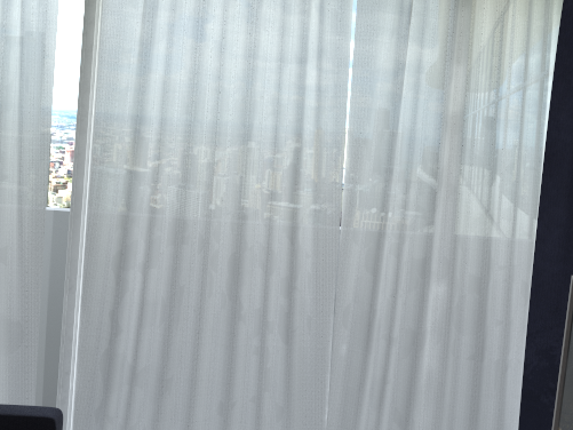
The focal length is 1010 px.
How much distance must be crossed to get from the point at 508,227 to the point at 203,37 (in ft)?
5.33

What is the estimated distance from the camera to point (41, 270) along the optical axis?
448cm

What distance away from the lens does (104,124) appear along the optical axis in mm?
4425

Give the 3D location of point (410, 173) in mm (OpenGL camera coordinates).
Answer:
(558, 189, -4536)

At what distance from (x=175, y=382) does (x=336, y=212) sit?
1.04 meters

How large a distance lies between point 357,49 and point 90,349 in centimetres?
177

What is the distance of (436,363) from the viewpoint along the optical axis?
4.60 metres

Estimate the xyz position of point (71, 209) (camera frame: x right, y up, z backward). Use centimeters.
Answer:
(-96, 2, -457)

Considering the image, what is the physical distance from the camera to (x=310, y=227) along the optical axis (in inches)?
178

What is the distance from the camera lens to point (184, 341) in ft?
14.8

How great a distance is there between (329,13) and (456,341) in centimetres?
160

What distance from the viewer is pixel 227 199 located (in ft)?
14.9

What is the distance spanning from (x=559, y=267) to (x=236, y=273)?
1.49 metres

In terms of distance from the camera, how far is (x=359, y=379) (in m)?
4.53

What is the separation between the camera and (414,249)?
181 inches

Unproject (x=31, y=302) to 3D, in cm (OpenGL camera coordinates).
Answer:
(-111, -38, -449)

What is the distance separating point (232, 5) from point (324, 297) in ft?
4.49

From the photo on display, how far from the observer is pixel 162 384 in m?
4.47
